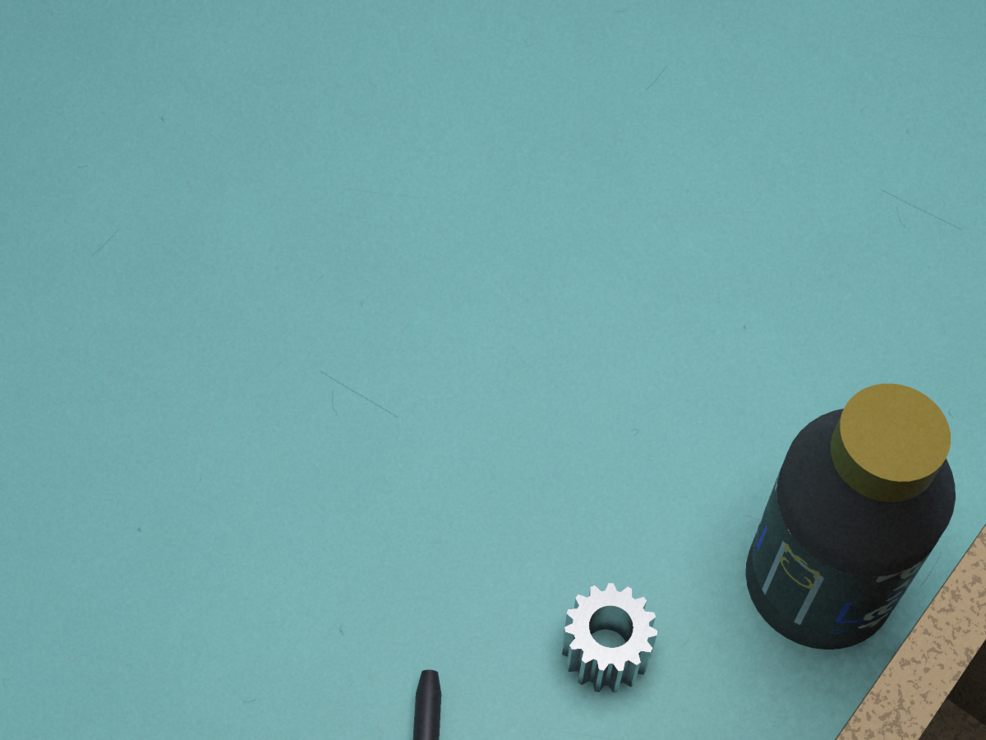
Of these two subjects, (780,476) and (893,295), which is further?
(893,295)

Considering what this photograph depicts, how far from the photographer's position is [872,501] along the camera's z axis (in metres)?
0.425

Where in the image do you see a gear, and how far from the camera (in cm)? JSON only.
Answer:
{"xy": [615, 619], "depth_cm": 49.2}

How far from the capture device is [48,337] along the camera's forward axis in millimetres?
554

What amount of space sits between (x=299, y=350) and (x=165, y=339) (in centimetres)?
4.9

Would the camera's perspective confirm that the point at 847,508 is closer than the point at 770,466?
Yes

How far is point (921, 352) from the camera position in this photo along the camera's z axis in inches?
21.80

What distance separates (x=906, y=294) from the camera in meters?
0.566

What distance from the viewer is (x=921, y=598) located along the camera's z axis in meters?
0.507

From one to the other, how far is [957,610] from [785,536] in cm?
18.3

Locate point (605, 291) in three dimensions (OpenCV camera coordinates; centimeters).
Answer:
(4.1, -2.9, 56.5)

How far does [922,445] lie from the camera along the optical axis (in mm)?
417

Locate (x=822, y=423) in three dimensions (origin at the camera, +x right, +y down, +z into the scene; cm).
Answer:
(9.6, 1.5, 44.8)

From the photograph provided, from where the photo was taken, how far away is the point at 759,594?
0.497m

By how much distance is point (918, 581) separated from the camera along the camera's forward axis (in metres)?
0.510

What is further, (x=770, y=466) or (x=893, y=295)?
(x=893, y=295)

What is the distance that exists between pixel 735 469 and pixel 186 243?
219 millimetres

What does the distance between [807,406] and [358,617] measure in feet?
0.569
